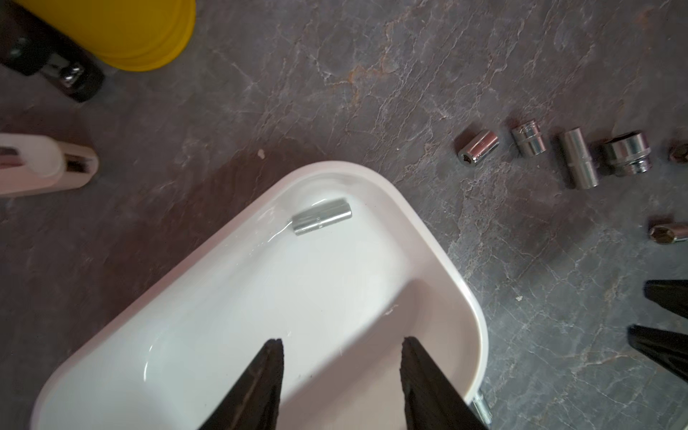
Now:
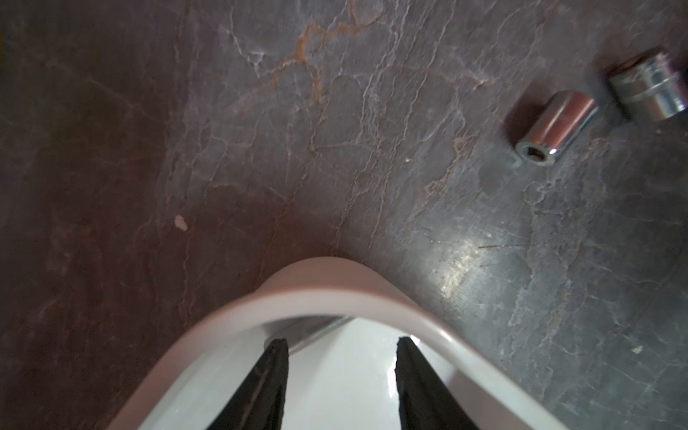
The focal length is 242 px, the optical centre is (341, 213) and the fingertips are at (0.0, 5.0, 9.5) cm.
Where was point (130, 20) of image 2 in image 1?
[264, 40]
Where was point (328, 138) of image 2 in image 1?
[355, 126]
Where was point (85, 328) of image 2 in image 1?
[184, 204]
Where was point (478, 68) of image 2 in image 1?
[443, 109]
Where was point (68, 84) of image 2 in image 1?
[221, 63]
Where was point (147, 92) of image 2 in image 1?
[262, 78]
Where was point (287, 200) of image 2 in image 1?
[326, 155]
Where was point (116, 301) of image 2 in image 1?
[209, 191]
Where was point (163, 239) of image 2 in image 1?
[248, 161]
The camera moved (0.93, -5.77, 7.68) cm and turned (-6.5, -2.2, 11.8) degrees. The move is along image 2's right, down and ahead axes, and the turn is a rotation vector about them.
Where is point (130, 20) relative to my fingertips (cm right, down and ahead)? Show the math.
In image 1: (264, 40)
Lens distortion: small
Corrected for the turn = (264, 40) rotated by (6.5, 2.2, -11.8) degrees = (229, 19)
Shift in x = 229 − 130 = 99 px
Pixels from centre = 229 − 341 = -112 px
Depth = (focal length × move right − pixels from centre × move ahead) ÷ shift = (242 × 0.93 − (-112) × 7.68) ÷ 99 = (225.06 − (-860.16)) ÷ 99 = 1085.22 ÷ 99 = 11.0 cm
Right of the camera ≈ -9.6 cm
Down from the camera ≈ -8.3 cm
Offset = (right, down, depth) − fingertips = (-9.6, -8.3, 11.0) − (0.0, 5.0, 9.5) = (-9.6, -13.3, 1.5) cm
Between the fingers? no
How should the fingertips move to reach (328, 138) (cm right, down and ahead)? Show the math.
In image 1: (355, 126)
Lens distortion: small, but non-square pixels can throw off triangulation
Depth by eye ≈ 11.3 cm
Right of the camera ≈ -0.6 cm
Down from the camera ≈ -3.3 cm
Offset = (right, down, depth) − fingertips = (-0.6, -3.3, 11.3) − (0.0, 5.0, 9.5) = (-0.6, -8.3, 1.8) cm
Between the fingers? no
